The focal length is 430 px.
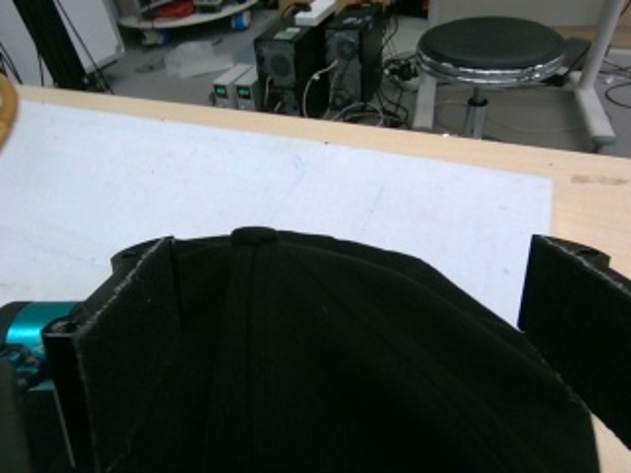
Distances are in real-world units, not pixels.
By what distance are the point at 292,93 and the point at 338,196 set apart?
4.383ft

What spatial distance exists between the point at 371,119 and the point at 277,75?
0.407 metres

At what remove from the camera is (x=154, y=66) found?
7.756ft

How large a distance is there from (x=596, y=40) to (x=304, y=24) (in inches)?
40.64

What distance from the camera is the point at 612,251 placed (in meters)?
0.306

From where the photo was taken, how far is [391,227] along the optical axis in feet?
1.032

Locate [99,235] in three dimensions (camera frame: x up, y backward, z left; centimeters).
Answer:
(0.1, -33.7, 17.2)

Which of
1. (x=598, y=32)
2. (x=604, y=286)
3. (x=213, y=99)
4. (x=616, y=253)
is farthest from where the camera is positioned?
(x=213, y=99)

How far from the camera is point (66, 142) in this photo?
0.456m

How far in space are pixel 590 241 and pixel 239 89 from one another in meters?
1.619

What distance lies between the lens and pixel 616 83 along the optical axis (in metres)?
1.770

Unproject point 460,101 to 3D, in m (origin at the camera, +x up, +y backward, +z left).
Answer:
(0.546, -1.737, -0.583)

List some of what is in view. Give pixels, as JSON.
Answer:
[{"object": "dark crown", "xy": [332, 345]}]

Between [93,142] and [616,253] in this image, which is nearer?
[616,253]

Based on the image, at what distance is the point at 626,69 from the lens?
1.847 metres

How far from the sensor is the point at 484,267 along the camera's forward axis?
0.925 feet

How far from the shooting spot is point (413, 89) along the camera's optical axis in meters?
1.834

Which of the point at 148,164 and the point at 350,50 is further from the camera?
the point at 350,50
